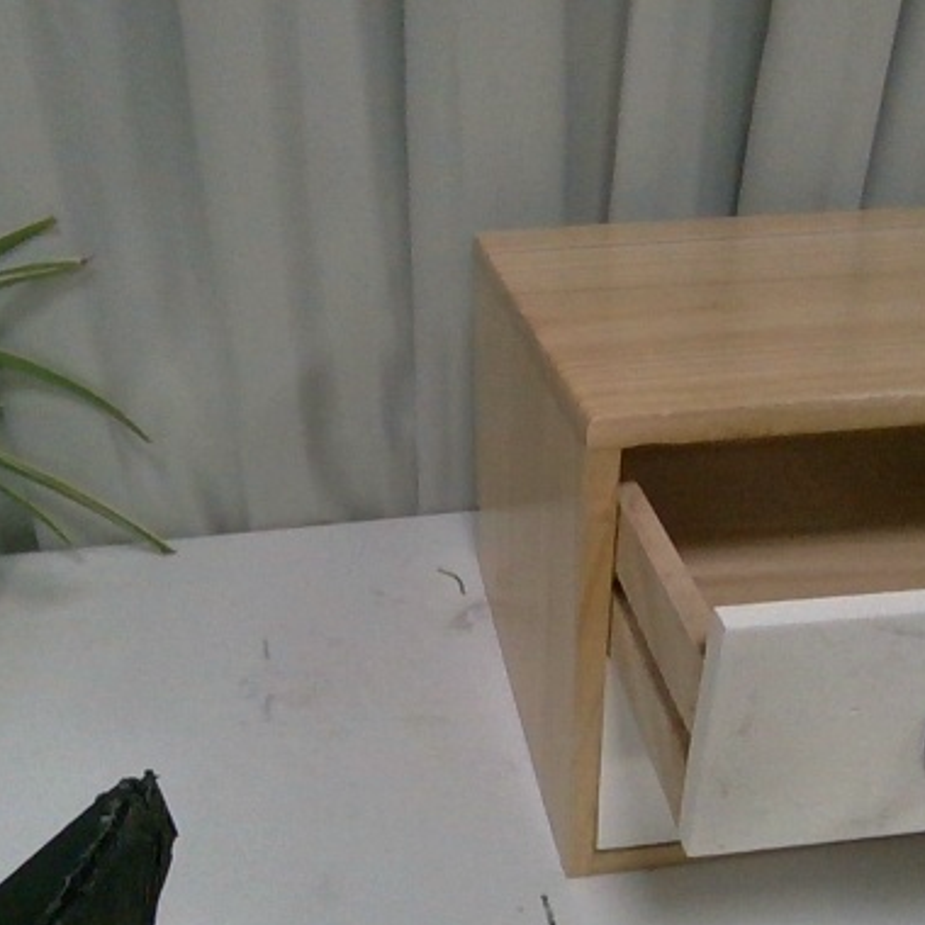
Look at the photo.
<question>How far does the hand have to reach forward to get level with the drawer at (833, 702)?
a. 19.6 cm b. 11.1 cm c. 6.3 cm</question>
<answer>b</answer>
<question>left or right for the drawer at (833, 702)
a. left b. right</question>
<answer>b</answer>
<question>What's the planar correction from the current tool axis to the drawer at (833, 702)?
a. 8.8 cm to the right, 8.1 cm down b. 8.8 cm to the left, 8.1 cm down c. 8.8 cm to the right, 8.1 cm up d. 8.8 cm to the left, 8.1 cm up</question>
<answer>a</answer>
